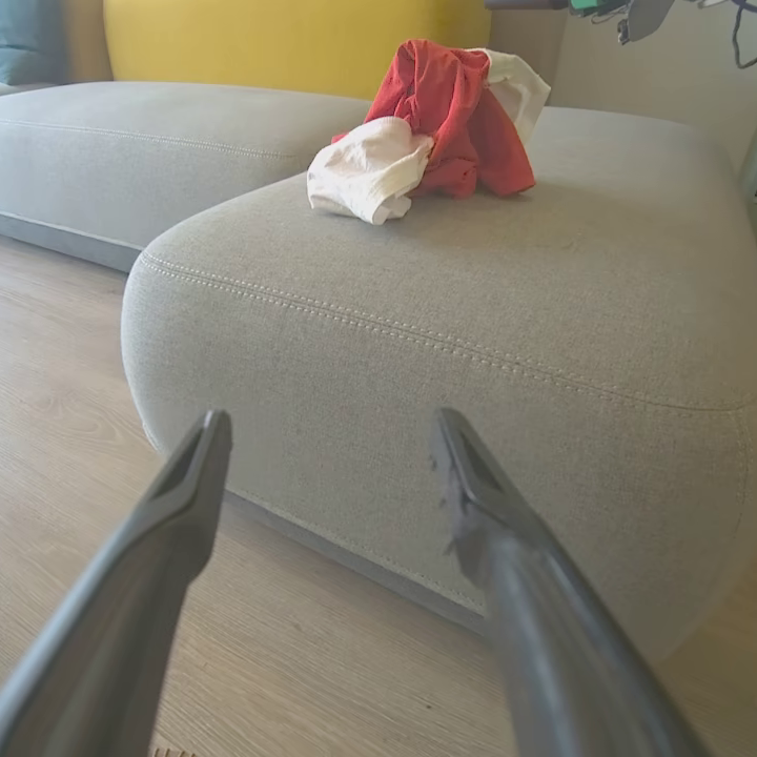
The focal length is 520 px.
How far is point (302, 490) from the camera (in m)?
0.475
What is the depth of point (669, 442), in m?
0.307
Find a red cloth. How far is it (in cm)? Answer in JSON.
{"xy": [435, 93], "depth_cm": 44.2}
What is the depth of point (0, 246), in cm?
136.7
